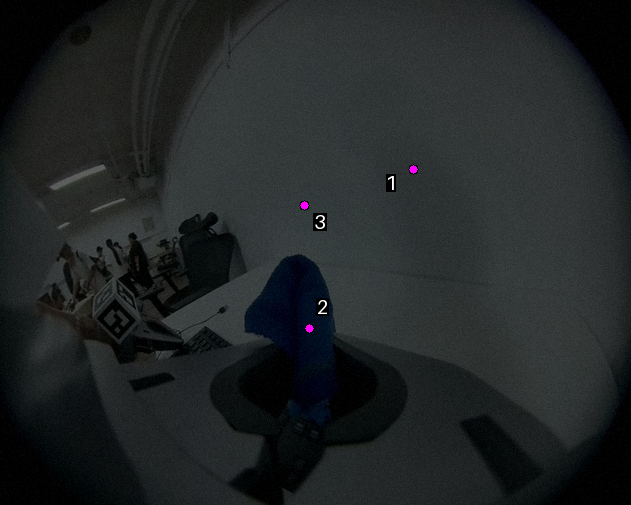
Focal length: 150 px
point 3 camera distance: 54.5 centimeters.
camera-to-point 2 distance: 8.7 centimeters.
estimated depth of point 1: 30.7 centimeters.
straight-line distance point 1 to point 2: 43.7 centimeters.
